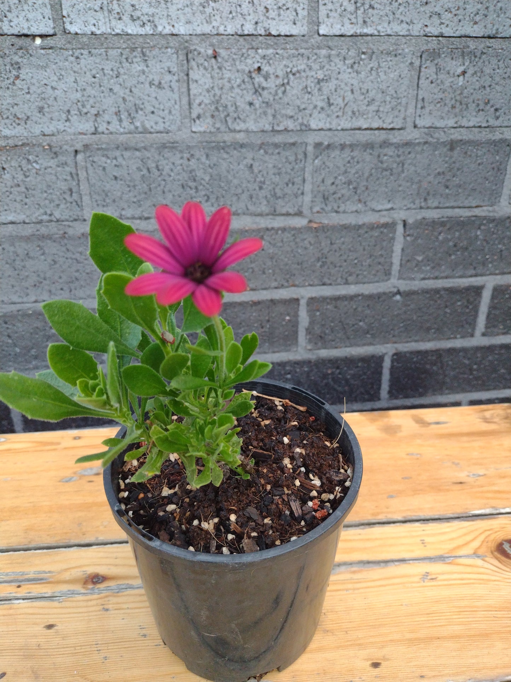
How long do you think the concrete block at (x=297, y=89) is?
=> 0.216 metres
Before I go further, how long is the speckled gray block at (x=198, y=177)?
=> 0.219 metres
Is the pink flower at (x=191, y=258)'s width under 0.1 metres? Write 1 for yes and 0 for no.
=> 1
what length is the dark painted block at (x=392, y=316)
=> 0.202 metres
